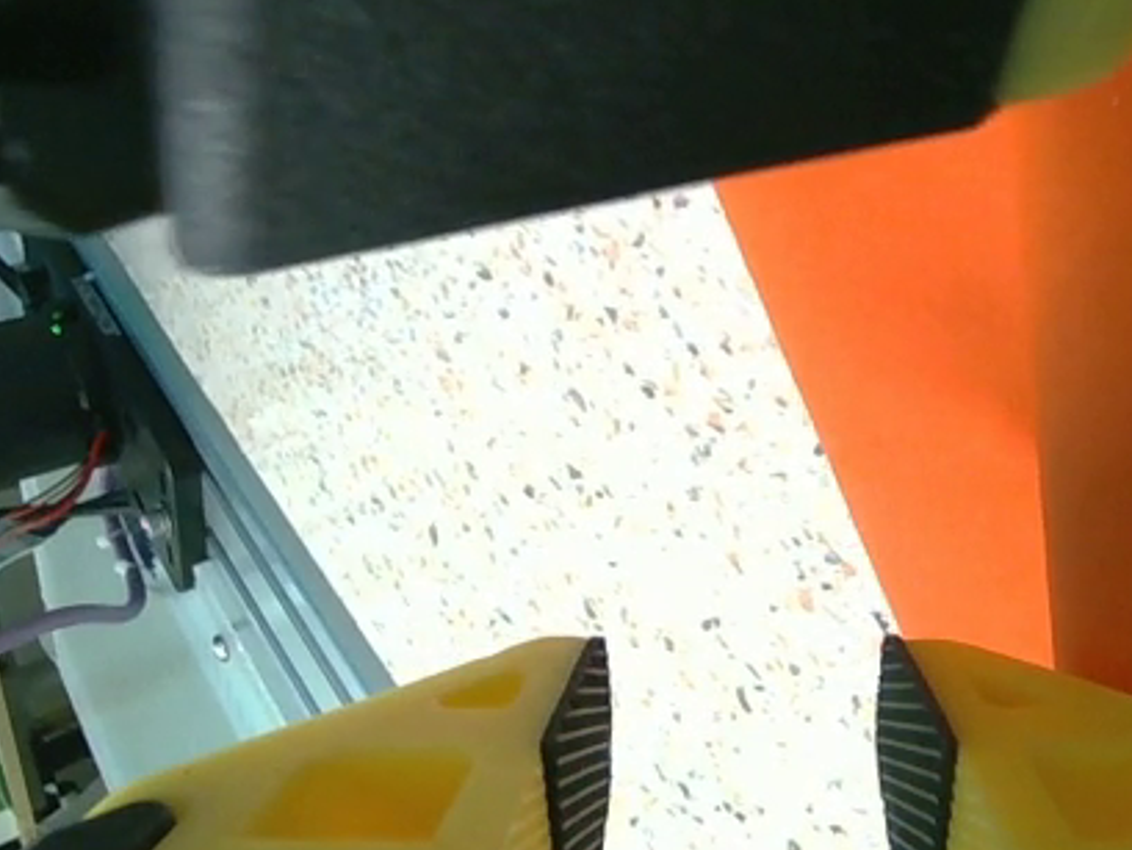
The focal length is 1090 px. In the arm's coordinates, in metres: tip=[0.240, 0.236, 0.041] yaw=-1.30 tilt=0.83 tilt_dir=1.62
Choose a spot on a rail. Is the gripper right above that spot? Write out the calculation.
Rail: at (228, 527)
Where the gripper would land: (990, 540)
Gap right in the image ~ -0.296 m
Gap up in the image ~ -0.121 m
Image right, in the arm's axes = (cos(yaw), sin(yaw)) = (cos(-1.30), sin(-1.30)) = (0.267, -0.964)
Image up, in the arm's axes = (-sin(yaw), cos(yaw)) = (0.964, 0.267)
Move = gap right * image right + gap up * image up = -0.296 * (0.267, -0.964) + (-0.121) * (0.964, 0.267) = (-0.196, 0.253) m
New position = tip + move = (0.240, 0.236) + (-0.196, 0.253) = (0.044, 0.489) m
Distance to move = sqrt((-0.196)**2 + 0.253**2) = 0.320 m
Lined up (within 0.02 m)? 0.320 >= 0.02, so no
